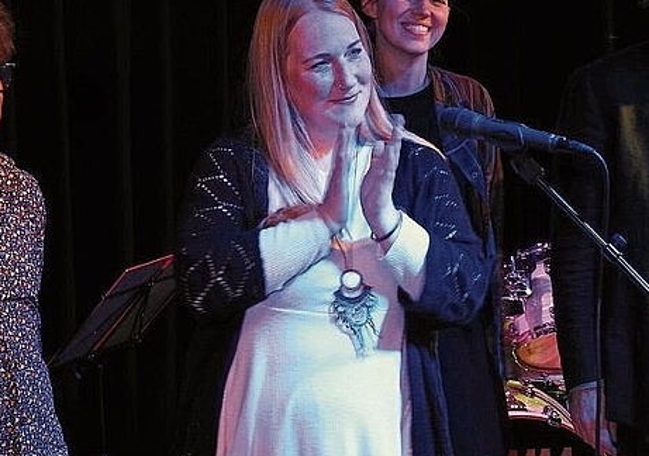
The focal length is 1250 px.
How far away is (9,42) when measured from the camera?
2.10m

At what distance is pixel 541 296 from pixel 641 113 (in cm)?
122

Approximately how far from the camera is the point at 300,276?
1986mm

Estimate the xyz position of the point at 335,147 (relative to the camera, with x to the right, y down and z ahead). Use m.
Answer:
(0.02, -0.13, 2.02)

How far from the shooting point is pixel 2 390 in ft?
6.56

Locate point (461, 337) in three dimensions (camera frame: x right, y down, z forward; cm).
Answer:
(25, 20, 231)

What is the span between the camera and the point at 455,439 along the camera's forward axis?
2250 millimetres

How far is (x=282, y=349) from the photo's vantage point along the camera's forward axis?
78.3 inches

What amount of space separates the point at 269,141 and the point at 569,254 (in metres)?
0.74

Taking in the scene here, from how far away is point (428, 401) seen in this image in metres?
2.06

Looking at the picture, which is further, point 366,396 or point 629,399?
point 629,399

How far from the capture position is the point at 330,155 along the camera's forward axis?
2080 millimetres

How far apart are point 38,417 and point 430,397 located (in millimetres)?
644

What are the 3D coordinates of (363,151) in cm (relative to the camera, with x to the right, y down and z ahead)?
(6, -12, 203)

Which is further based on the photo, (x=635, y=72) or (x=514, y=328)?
(x=514, y=328)

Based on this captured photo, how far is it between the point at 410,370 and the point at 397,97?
673 mm

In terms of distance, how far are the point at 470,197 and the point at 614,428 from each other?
1.81 ft

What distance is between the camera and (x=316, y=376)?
6.51 feet

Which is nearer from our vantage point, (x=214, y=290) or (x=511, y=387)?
(x=214, y=290)

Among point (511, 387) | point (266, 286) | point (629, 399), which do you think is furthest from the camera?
point (511, 387)

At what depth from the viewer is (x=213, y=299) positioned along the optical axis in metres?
1.95

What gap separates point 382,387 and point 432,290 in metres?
0.18

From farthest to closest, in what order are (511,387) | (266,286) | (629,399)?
(511,387) > (629,399) > (266,286)
